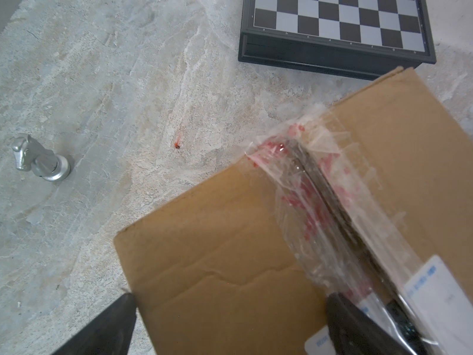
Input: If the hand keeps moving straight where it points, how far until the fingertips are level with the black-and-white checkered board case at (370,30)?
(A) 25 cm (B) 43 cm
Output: (A)
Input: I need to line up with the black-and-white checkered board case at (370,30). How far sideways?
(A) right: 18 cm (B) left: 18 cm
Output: (A)
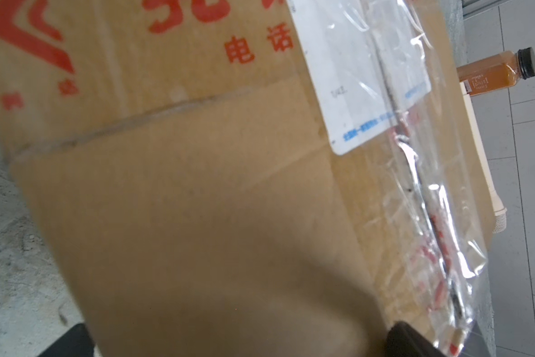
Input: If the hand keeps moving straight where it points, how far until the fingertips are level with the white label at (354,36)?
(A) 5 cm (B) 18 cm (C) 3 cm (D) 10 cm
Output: (A)
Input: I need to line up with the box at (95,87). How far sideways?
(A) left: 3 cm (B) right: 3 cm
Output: (A)
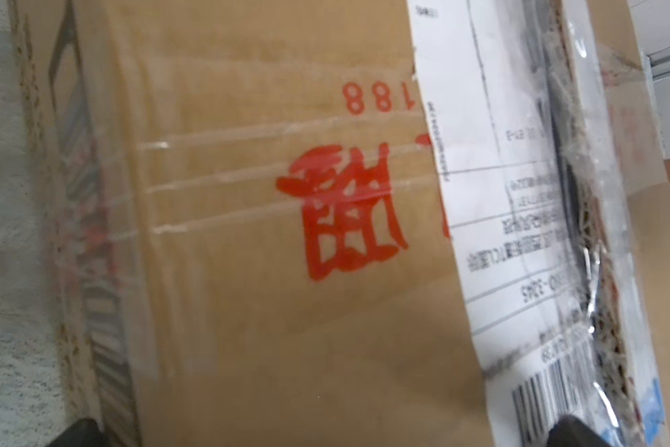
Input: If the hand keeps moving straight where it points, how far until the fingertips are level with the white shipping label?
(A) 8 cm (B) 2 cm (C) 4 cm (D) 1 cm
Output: (C)
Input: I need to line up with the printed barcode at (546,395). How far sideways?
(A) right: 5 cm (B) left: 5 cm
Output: (A)
